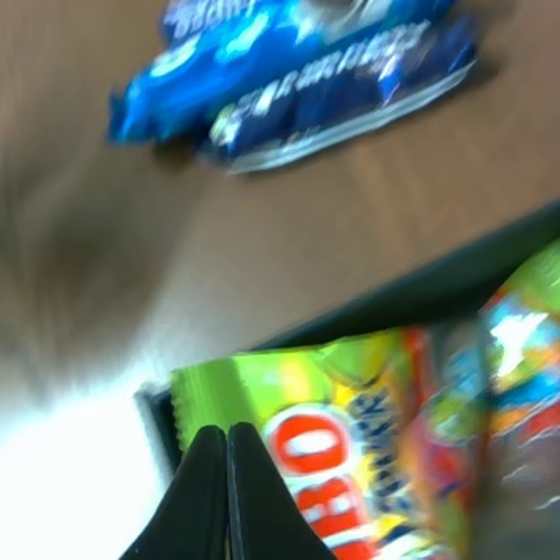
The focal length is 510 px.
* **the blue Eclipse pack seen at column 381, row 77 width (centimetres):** 4.1
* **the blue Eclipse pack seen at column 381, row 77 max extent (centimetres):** 13.3
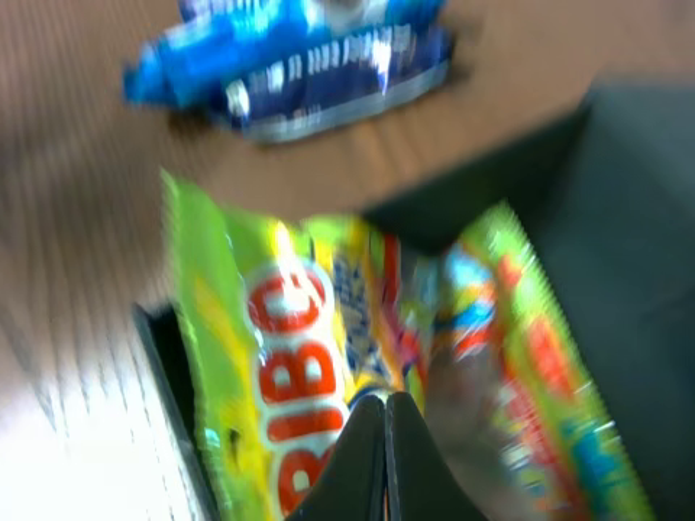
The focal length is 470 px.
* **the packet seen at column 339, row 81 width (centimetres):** 4.3
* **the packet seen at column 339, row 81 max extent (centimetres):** 13.4
